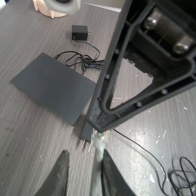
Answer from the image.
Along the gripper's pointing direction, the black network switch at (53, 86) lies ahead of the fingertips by 15.7 centimetres.
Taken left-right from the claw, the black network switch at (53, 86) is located 6.1 centimetres left.
